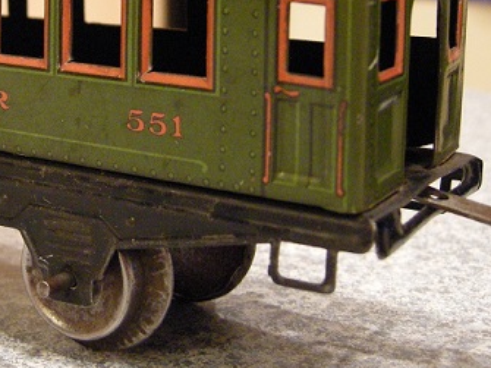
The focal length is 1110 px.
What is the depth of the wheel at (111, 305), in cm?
18.5
